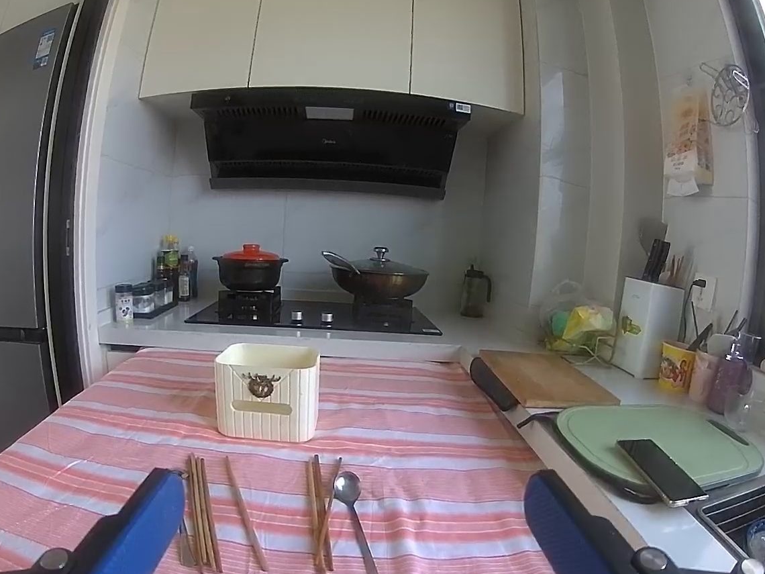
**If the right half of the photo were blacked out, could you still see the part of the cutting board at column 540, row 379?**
no

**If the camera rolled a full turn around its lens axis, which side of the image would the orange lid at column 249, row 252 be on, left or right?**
left

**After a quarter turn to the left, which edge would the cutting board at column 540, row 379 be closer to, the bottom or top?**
top

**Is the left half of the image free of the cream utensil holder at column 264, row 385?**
no

